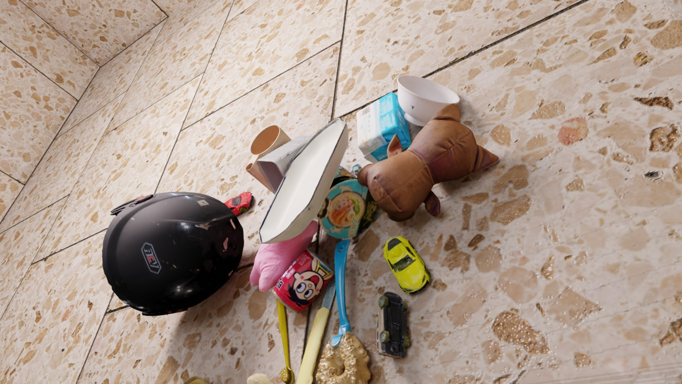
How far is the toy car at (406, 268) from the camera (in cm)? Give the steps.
Edge pixels: (391, 237), (420, 290)
Real size ≈ 9.0 cm
Apparent size = √((420 − 391)² + (290 − 237)²) = 60 px
Focal length ≈ 490 px
Distance from the camera = focal length × real size / apparent size = 490 × 9.0 / 60 = 73.5 cm
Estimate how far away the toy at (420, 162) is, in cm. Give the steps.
Edge pixels: (380, 207), (469, 128)
Real size ≈ 19.0 cm
Apparent size = √((469 − 380)² + (207 − 128)²) = 119 px
Distance from the camera = focal length × real size / apparent size = 490 × 19.0 / 119 = 78.2 cm
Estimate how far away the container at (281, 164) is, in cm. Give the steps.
Edge pixels: (310, 136), (273, 192)
Real size ≈ 13.7 cm
Apparent size = √((310 − 273)² + (192 − 136)²) = 67 px
Distance from the camera = focal length × real size / apparent size = 490 × 13.7 / 67 = 100.2 cm
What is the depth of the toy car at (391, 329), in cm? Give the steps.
Edge pixels: (393, 292), (393, 357)
Real size ≈ 9.1 cm
Apparent size = 357 − 292 = 65 px
Distance from the camera = focal length × real size / apparent size = 490 × 9.1 / 65 = 68.6 cm
